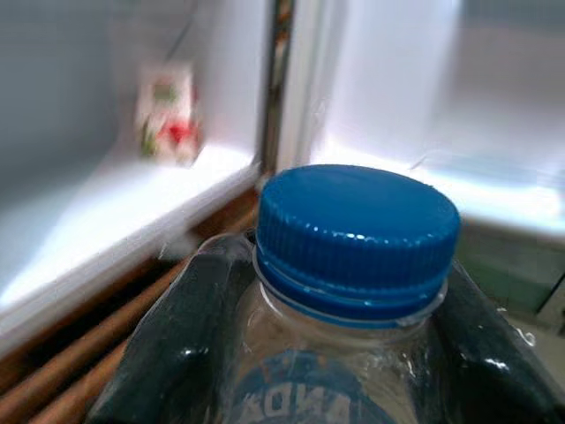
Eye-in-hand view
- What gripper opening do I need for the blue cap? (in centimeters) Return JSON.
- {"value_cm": 3.3}
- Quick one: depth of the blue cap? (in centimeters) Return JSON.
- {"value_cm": 5.5}
